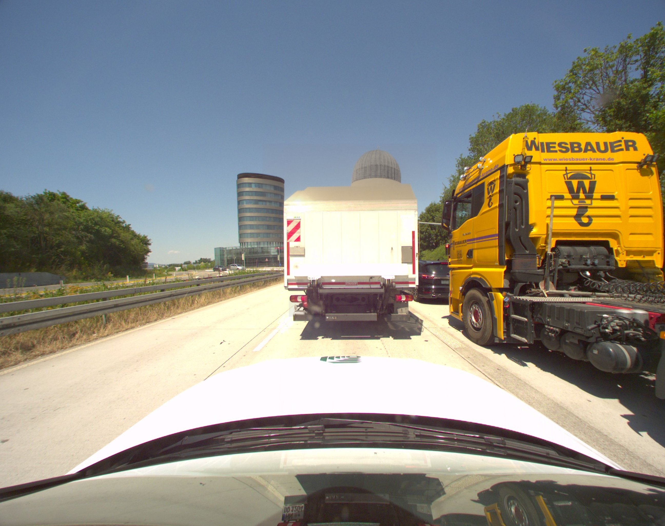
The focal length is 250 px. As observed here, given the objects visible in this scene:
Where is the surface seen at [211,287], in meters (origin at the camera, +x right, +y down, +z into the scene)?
(-5.41, 1.09, 10.74)

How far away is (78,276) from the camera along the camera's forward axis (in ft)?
82.0

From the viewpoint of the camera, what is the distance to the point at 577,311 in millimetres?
2888

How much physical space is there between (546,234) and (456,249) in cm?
180

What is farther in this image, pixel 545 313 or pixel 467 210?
pixel 467 210

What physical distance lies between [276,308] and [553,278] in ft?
23.9

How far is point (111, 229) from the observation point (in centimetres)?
3392

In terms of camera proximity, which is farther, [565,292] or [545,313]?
[565,292]

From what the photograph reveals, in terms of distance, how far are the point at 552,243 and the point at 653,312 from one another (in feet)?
6.16

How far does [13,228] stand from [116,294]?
26.5 metres

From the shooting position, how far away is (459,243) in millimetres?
5268

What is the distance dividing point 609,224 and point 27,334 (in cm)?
1064

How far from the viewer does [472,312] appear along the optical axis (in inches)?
192

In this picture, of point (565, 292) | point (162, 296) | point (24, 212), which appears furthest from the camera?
point (24, 212)

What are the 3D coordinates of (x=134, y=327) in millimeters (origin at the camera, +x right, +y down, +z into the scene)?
(-5007, 1610, 6152)

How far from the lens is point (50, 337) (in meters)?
5.03

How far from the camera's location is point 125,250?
1490 inches

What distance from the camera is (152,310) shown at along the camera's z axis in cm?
769

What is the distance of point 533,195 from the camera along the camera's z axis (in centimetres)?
399

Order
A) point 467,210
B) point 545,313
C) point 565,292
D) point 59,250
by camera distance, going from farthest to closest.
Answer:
1. point 59,250
2. point 467,210
3. point 565,292
4. point 545,313

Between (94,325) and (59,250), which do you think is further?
(59,250)

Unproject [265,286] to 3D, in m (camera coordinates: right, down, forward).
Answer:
(-4.77, 1.62, 16.49)

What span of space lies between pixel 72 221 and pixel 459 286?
36.7m
